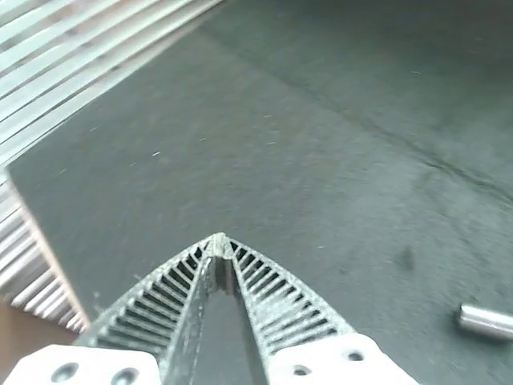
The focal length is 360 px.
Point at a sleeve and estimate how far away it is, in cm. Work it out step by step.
Position in the image: (485, 320)
Edges: (482, 335), (488, 309)
Size in pixels = sqrt((488 - 482)^2 + (335 - 309)^2) = 27 px
True size: about 1.8 cm
Depth = focal length * true size / size in pixels = 360 * 1.8 / 27 = 24.0 cm
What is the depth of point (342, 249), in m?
0.296
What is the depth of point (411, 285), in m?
0.272
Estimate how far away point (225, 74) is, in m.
0.450
